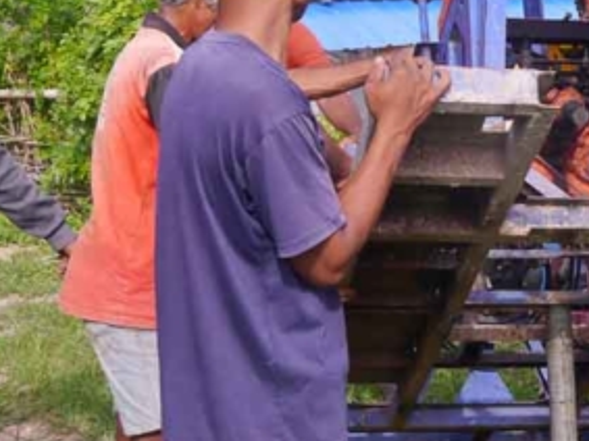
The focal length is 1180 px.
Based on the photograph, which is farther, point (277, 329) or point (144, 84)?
point (144, 84)

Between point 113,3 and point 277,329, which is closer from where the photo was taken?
point 277,329

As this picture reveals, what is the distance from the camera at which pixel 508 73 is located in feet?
8.26

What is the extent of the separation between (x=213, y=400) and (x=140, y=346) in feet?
4.31

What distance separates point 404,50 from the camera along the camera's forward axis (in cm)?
236

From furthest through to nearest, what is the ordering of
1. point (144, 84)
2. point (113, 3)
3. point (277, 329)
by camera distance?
1. point (113, 3)
2. point (144, 84)
3. point (277, 329)

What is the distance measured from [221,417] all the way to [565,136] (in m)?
2.83

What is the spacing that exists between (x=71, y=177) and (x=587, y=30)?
690 centimetres

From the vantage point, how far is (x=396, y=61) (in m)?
2.31

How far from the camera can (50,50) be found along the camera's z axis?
37.8 ft

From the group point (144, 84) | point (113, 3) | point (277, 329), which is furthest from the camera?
point (113, 3)

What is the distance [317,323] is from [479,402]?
2374mm

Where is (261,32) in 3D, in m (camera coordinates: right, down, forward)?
(-0.06, -0.36, 2.26)

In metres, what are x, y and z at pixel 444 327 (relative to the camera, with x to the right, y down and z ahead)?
(0.46, 0.33, 3.60)

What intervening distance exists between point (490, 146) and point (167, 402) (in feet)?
3.21

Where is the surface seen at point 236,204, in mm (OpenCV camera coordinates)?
(-110, -30, 2222)

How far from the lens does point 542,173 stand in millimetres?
4363

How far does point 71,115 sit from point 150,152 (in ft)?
24.3

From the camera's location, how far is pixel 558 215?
3159 millimetres

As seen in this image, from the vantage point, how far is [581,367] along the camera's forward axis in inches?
168

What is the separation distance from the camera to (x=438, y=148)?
2.76m

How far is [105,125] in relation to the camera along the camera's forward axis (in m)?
3.63
